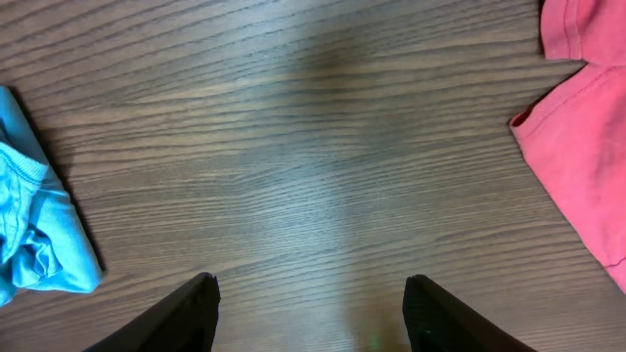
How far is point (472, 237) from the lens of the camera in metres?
0.28

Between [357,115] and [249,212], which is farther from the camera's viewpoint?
[249,212]

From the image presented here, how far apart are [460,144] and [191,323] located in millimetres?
229

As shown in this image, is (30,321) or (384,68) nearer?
(384,68)

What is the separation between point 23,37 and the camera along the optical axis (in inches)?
8.38

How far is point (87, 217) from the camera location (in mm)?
283

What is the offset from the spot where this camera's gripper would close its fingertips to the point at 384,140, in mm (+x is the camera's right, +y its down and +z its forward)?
(57, -61, 148)

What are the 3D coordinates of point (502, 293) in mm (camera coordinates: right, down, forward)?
(194, 120, 318)

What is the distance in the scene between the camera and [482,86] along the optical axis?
0.728 feet

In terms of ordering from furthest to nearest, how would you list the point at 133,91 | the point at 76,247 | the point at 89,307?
the point at 89,307, the point at 76,247, the point at 133,91

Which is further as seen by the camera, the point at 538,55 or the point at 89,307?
the point at 89,307

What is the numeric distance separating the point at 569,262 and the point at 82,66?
1.451 feet

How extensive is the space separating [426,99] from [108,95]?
23.2 centimetres

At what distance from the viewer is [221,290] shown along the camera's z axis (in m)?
0.32

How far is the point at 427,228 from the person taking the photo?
281mm

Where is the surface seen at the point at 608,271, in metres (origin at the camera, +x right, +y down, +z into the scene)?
(0.275, 0.089, 0.289)

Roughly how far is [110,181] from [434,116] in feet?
0.87

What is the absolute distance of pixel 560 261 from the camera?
297mm

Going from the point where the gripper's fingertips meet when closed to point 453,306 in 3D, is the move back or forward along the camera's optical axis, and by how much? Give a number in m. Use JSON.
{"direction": "back", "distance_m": 0.025}

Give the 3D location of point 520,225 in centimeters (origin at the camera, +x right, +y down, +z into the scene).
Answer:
(18.6, 4.5, 27.8)

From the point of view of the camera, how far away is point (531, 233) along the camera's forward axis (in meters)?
0.28

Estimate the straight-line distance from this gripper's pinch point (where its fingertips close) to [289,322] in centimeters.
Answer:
28.1

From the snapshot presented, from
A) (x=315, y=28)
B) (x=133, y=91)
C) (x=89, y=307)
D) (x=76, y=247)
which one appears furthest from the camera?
(x=89, y=307)

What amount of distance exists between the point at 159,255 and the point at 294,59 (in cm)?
22.3

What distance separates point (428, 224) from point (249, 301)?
196mm

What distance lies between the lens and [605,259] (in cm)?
28.4

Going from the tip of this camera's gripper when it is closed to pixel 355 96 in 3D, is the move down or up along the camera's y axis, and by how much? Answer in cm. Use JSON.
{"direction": "up", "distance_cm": 9.1}
